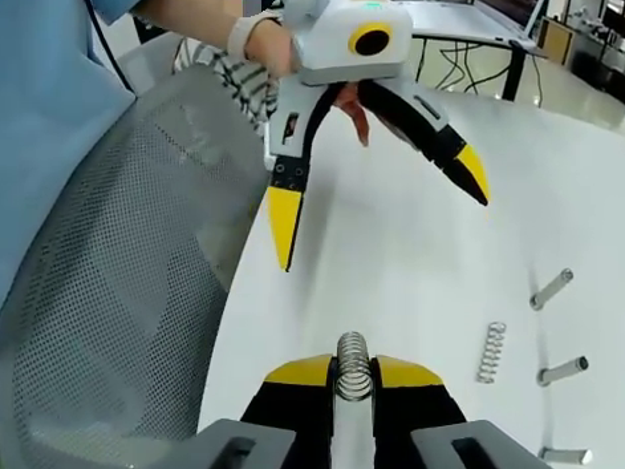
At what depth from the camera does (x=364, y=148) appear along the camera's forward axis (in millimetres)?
357

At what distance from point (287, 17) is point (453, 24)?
14.89 inches

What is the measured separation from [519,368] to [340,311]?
6.53 inches

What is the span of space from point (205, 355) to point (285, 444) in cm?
23.5

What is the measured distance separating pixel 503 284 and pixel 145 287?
12.83 inches

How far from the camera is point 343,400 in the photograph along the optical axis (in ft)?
0.61

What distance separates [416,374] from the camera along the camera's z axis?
0.09m

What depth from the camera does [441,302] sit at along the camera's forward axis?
0.22m

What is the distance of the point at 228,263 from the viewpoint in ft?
0.98

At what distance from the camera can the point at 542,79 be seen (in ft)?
6.94

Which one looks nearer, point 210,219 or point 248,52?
point 248,52

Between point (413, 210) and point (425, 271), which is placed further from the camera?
point (413, 210)

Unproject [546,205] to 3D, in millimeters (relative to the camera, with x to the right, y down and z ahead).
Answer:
(286, -37, 258)

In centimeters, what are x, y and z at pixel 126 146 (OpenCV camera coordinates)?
(-17.4, -7.9, 20.9)

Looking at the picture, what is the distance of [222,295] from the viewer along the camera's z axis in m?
0.28

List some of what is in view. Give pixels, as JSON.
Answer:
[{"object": "grey mesh chair", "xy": [126, 311]}]

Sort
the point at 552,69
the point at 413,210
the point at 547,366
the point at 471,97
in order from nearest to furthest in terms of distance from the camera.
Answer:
the point at 547,366 < the point at 413,210 < the point at 471,97 < the point at 552,69

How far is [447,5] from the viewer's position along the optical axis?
43.9cm
